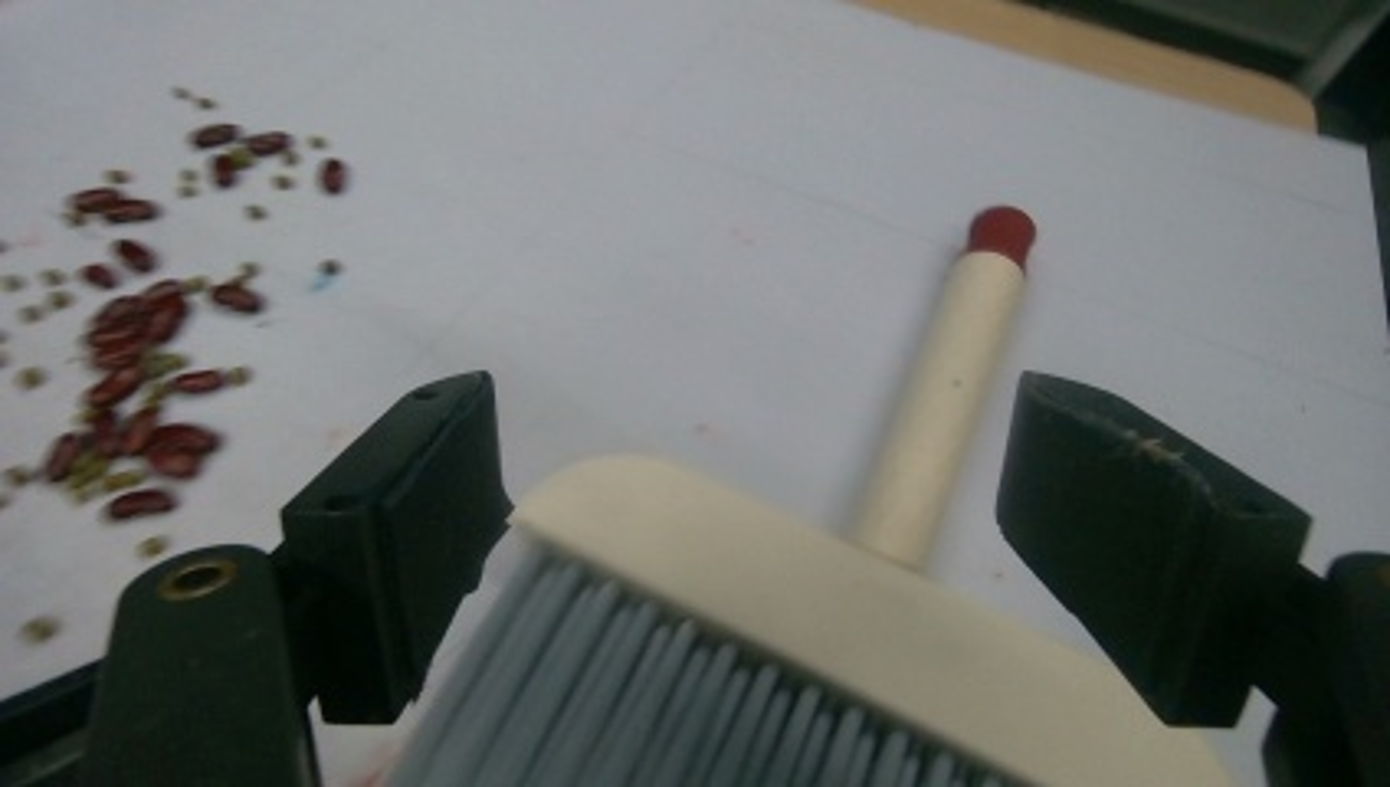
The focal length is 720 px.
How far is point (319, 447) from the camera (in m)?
0.191
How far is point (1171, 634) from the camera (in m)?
0.071
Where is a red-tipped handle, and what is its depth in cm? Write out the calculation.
Location: (949, 385)
Edges: (911, 368), (984, 396)
Size in the image = √((984 − 911)² + (396 − 368)²) = 78 px
Physical size ≈ 2.3 cm
Depth = focal length × physical size ÷ size in the image = 720 × 2.3 ÷ 78 = 21.2 cm
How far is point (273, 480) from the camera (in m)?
0.184
